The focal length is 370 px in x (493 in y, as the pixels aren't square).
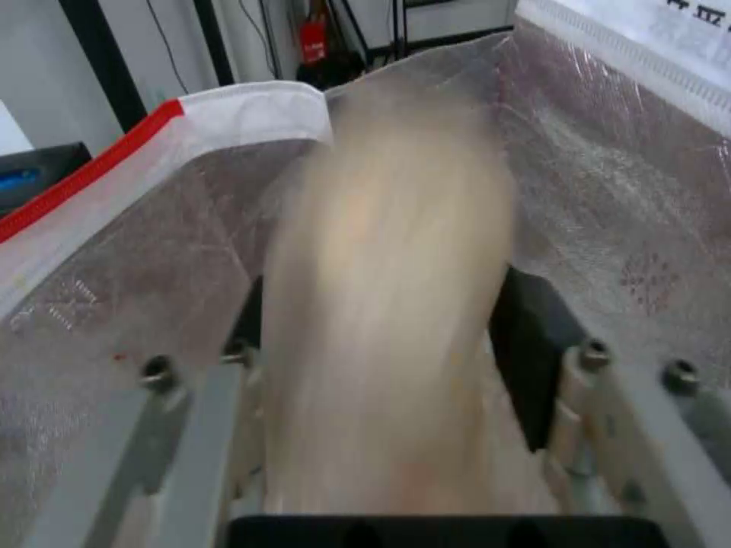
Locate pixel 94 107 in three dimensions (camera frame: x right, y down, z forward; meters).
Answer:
(-0.564, -0.257, 0.753)

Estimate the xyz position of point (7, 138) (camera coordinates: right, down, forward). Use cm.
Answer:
(-59.7, -16.7, 60.5)

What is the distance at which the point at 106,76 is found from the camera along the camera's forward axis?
680 mm

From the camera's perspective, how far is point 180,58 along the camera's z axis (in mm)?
1043

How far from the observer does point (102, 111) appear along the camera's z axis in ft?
2.53

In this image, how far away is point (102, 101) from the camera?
77.3 cm

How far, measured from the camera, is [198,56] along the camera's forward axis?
3.741 ft

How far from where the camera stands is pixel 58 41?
0.68 m

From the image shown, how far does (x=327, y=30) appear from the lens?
2.47 metres

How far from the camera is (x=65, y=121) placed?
0.69 m

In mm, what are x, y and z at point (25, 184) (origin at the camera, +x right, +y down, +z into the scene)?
(-560, -109, 596)

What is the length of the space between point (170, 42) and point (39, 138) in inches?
18.41

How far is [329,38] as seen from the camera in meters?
2.48
